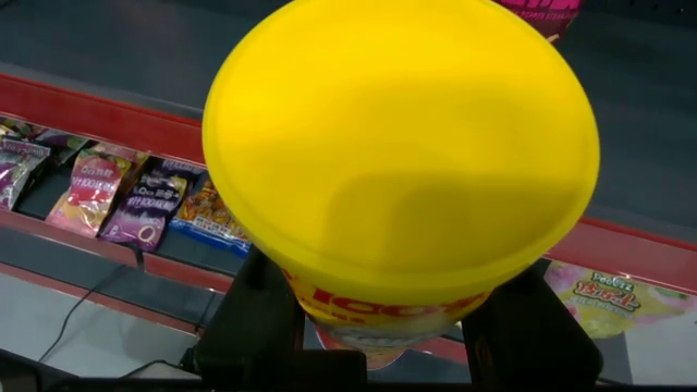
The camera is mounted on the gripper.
<question>i need the depth for the spot at pixel <627, 244>
[1] 21.0 in
[2] 4.6 in
[3] 9.8 in</question>
<answer>3</answer>
<question>How much farther into the scene does the spot at pixel <171, 291> lie than the spot at pixel <124, 120>?
[1] 27.8 in
[2] 54.1 in</question>
<answer>1</answer>
<question>Depth to the spot at pixel <29, 279>, please.
[1] 42.0 in
[2] 25.8 in</question>
<answer>1</answer>
